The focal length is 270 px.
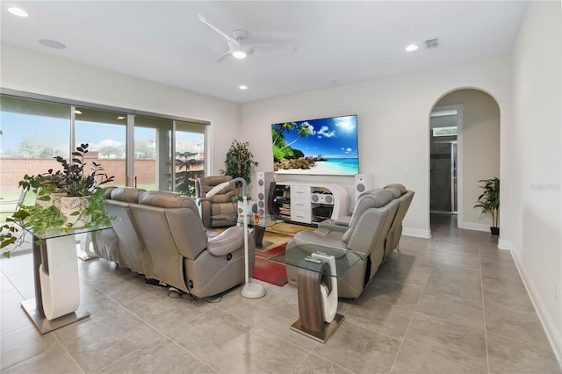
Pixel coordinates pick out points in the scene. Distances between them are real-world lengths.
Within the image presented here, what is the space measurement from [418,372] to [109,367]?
187 cm

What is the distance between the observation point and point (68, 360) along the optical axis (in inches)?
67.9

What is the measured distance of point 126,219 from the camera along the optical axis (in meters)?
2.50

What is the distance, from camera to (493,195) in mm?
4539

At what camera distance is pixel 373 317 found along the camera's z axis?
2189 millimetres

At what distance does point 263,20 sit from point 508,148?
147 inches

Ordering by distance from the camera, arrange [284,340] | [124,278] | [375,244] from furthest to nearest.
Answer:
[124,278] > [375,244] > [284,340]

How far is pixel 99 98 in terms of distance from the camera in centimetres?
436

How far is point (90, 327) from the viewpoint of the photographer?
2.08 metres

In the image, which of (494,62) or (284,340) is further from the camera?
(494,62)

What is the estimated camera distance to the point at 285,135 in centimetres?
606

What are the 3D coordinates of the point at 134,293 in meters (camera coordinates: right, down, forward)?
(-1.41, 1.03, 2.61)

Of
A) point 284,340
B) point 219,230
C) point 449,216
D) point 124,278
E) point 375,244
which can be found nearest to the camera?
point 284,340

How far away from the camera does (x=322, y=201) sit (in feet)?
17.1

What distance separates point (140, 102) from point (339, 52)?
3541 mm

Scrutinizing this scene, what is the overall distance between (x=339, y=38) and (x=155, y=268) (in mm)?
3332

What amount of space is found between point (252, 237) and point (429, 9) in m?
2.95

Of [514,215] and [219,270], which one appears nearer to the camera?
[219,270]

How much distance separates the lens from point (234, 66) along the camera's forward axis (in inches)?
169

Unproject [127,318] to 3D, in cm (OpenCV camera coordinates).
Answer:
(-124, 106, 219)

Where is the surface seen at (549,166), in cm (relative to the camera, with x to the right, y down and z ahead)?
(199, -15, 201)

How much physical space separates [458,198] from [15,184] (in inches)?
289

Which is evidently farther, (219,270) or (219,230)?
(219,230)
